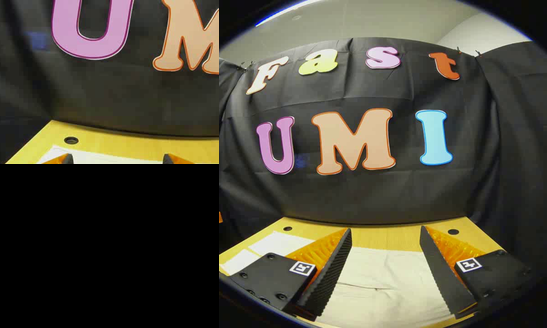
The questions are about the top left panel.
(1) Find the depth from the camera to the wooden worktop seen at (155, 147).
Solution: 62.4 centimetres
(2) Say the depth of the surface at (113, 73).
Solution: 66.6 centimetres
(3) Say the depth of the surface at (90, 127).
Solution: 75.9 centimetres
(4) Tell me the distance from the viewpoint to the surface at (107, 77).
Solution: 67.4 centimetres
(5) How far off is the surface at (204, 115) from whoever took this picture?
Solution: 66.7 centimetres
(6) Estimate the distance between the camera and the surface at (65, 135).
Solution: 66.6 centimetres
